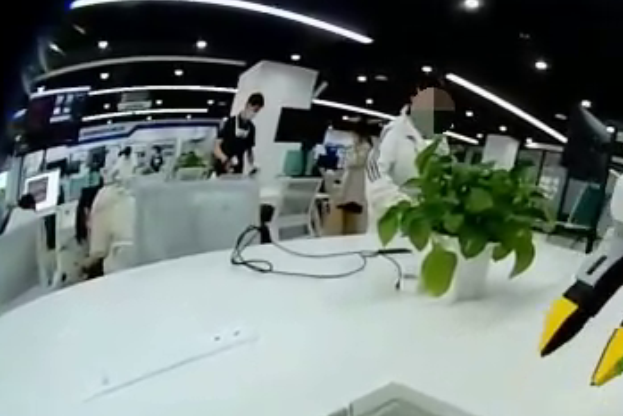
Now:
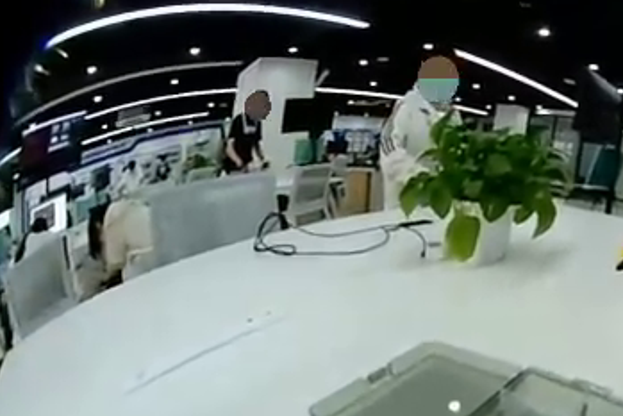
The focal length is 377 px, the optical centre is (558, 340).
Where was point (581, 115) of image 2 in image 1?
[569, 151]
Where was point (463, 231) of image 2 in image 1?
[439, 265]
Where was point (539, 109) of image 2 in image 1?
[529, 142]
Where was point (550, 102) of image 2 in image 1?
[540, 136]
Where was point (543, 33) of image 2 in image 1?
[539, 65]
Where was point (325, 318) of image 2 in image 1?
[293, 346]
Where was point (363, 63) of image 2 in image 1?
[361, 79]
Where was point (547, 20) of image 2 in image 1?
[544, 53]
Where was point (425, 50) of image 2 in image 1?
[423, 74]
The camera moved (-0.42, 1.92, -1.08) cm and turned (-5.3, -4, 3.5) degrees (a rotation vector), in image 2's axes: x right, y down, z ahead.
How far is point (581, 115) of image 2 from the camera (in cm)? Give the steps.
Match in image 1: (569, 151)
Lens distortion: too large to triangulate
Depth: about 182.6 cm
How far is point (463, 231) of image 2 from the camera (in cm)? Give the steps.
Match in image 1: (439, 265)
Lens distortion: too large to triangulate
Depth: about 66.4 cm
